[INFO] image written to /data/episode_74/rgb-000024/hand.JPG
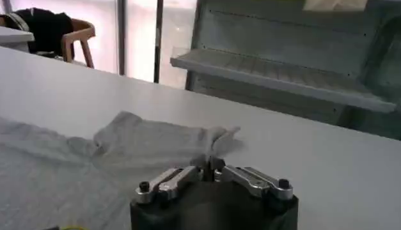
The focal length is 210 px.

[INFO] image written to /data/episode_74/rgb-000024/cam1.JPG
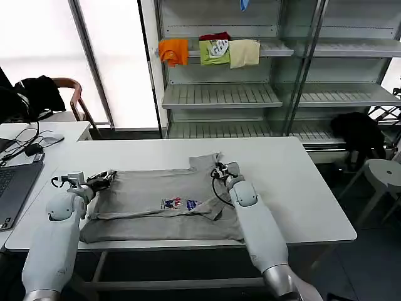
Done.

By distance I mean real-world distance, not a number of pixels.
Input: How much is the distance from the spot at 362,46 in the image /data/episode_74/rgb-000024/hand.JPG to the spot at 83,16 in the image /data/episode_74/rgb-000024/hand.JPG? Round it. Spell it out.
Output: One hundred ninety-one centimetres
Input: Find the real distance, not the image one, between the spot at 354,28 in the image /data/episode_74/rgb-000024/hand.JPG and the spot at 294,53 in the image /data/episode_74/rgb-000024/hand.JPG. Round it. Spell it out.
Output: Forty-three centimetres
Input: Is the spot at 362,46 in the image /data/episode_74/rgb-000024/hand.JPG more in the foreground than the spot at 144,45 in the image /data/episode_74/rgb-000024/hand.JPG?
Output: Yes
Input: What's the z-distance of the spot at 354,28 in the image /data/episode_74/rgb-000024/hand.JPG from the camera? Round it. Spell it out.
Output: One hundred two centimetres
